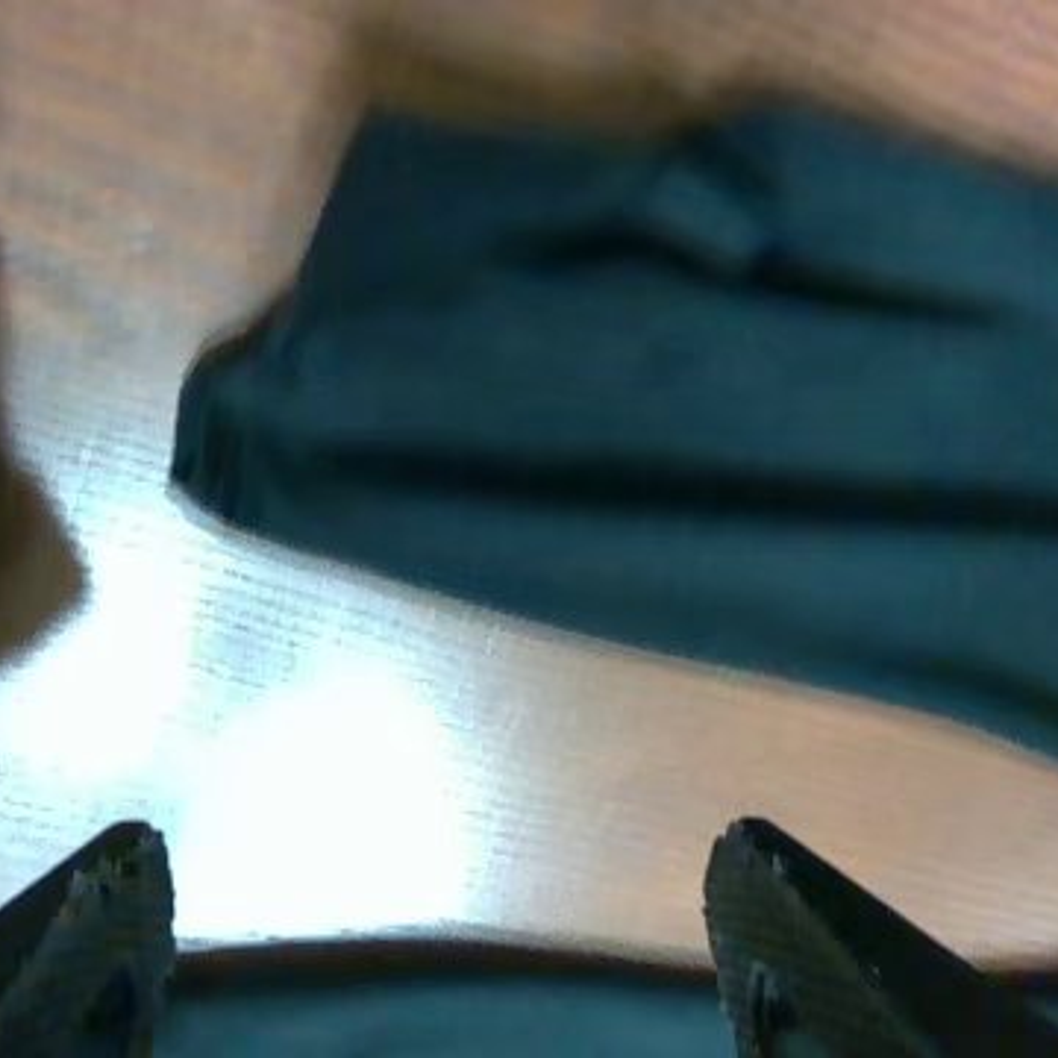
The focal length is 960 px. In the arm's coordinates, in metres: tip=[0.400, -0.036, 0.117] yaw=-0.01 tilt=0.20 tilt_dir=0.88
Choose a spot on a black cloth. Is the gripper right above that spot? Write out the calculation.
Black cloth: at (792, 398)
Spot straight below the gripper: (368, 513)
Error right in the image: about 0.097 m
Error up in the image: about 0.026 m
Image right, in the arm's axes = (cos(yaw), sin(yaw)) = (cos(-0.01), sin(-0.01)) = (1.000, -0.010)
Image up, in the arm's axes = (-sin(yaw), cos(yaw)) = (0.010, 1.000)
Move = error right * image right + error up * image up = 0.097 * (1.000, -0.010) + 0.026 * (0.010, 1.000) = (0.097, 0.025) m
Target = tip + move = (0.400, -0.036) + (0.097, 0.025) = (0.497, -0.011) m
Distance to move = sqrt(0.097^2 + 0.025^2) = 0.100 m
Lined up (within 0.02 m)? 0.100 >= 0.02, so no
